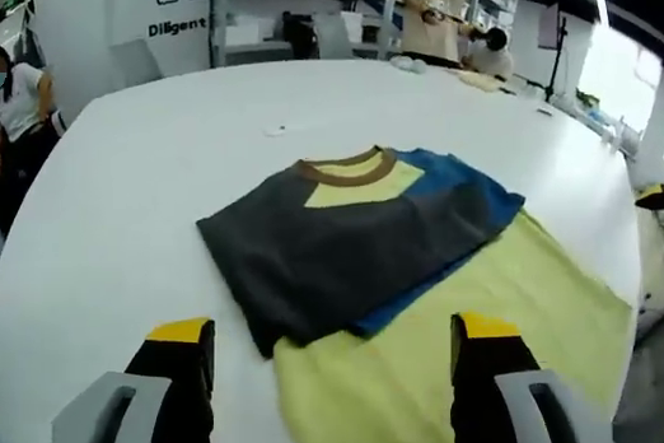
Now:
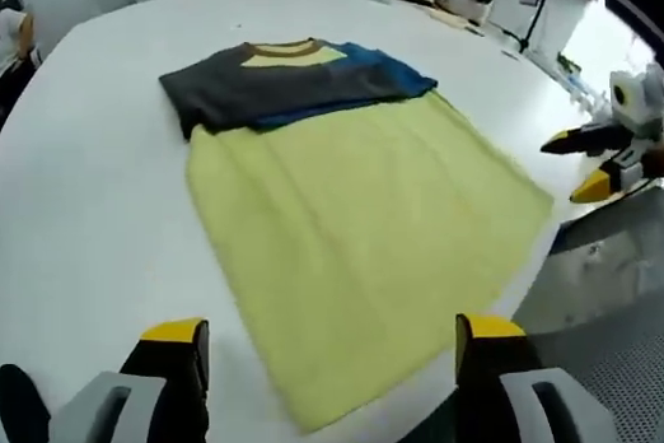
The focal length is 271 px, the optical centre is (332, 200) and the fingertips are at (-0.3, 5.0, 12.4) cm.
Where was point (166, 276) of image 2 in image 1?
out of view
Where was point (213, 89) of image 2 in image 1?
[281, 263]
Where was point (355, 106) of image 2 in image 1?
[459, 265]
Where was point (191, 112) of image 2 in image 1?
[267, 321]
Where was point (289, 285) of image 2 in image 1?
out of view
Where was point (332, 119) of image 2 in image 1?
[439, 295]
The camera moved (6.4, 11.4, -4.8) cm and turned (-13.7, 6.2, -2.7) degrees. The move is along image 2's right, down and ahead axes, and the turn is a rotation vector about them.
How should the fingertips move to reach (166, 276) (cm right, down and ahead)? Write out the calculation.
Match in image 1: out of view, so can't triangulate
Estimated depth ≈ 14.2 cm
Right of the camera ≈ -10.5 cm
Down from the camera ≈ 4.8 cm
Offset = (right, down, depth) - fingertips = (-10.5, 4.8, 14.2) - (-0.3, 5.0, 12.4) = (-10.2, -0.2, 1.8) cm
Between the fingers? no
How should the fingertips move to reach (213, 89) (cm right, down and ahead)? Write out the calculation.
Match in image 1: (281, 263)
Lens distortion: too large to triangulate
Estimated depth ≈ 25.3 cm
Right of the camera ≈ -12.8 cm
Down from the camera ≈ -11.8 cm
Offset = (right, down, depth) - fingertips = (-12.8, -11.8, 25.3) - (-0.3, 5.0, 12.4) = (-12.5, -16.8, 12.9) cm
Between the fingers? no
